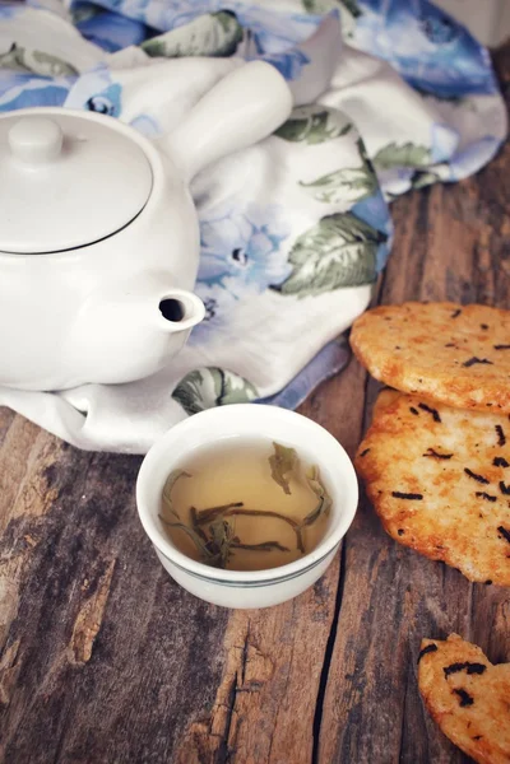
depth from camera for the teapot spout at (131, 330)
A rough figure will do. Roughly 0.45 m.
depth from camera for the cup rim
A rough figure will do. Roughly 0.40 m.
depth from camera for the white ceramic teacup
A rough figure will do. Roughly 0.46 m.
